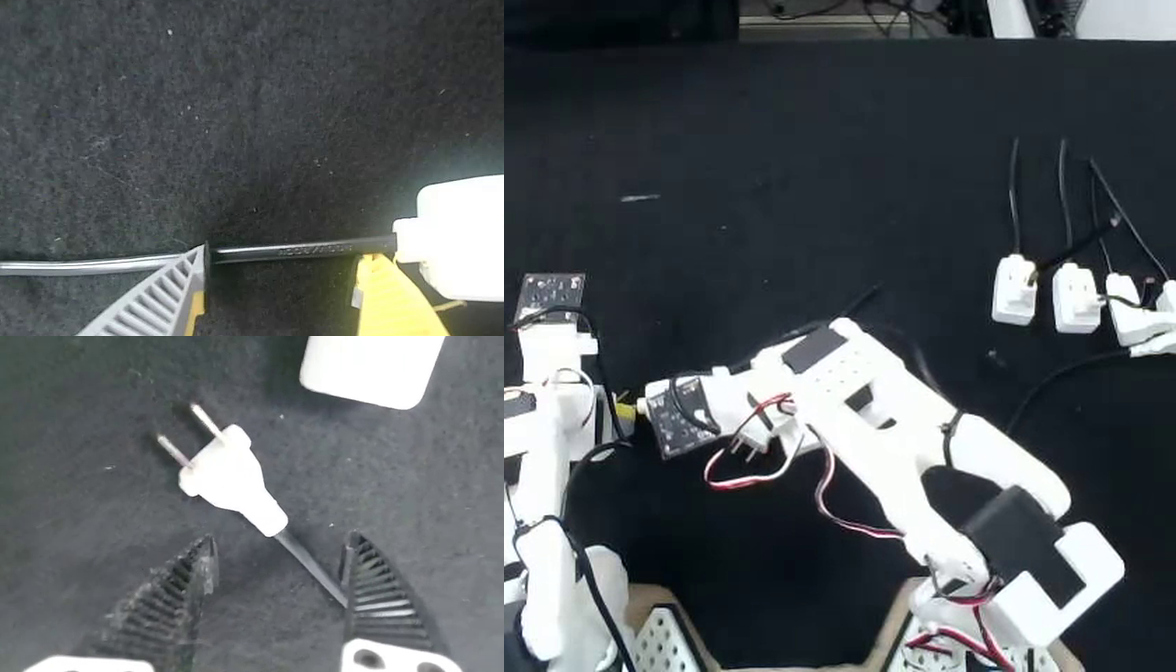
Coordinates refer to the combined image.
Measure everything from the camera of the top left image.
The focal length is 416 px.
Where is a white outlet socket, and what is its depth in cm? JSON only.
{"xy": [488, 237], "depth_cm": 9.9}
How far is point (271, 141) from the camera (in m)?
0.117
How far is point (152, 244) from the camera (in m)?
0.124
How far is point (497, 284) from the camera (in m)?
0.101
